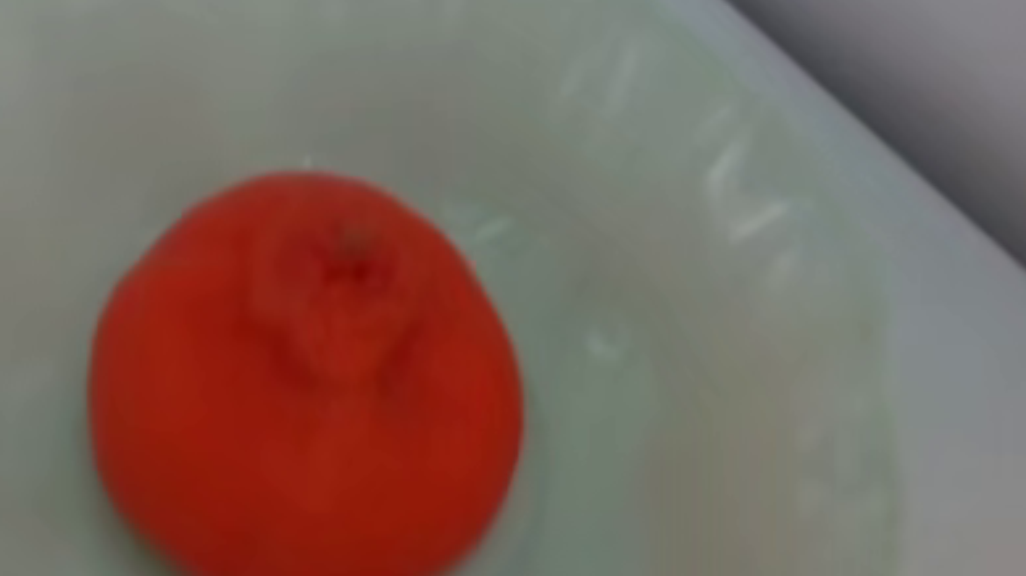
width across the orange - 84 mm
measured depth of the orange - 281 mm
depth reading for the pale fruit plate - 351 mm
